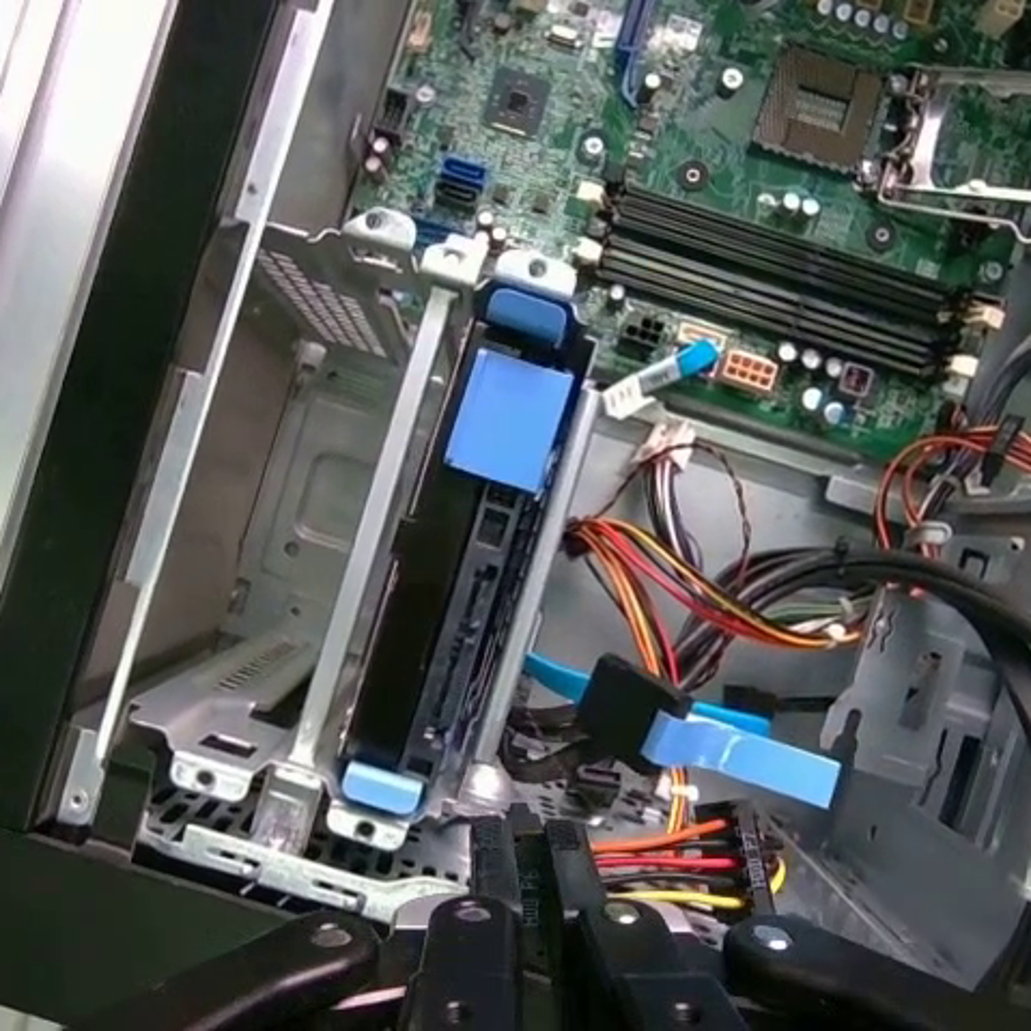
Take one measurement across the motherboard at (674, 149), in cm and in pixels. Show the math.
Actual size ≈ 24.3 cm
Edges: (393, 76), (1016, 238)
Size in the image = √((1016 - 393)² + (238 - 76)²) = 644 px
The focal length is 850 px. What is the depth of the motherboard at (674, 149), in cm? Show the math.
Distance = focal length × actual size / size in the image = 850 × 24.3 / 644 = 32.1 cm
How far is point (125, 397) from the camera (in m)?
0.166
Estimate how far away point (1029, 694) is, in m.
0.222
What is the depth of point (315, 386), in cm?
33.7
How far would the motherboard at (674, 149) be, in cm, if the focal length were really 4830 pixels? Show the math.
Distance = focal length × actual size / size in the image = 4830 × 24.3 / 644 = 182.2 cm
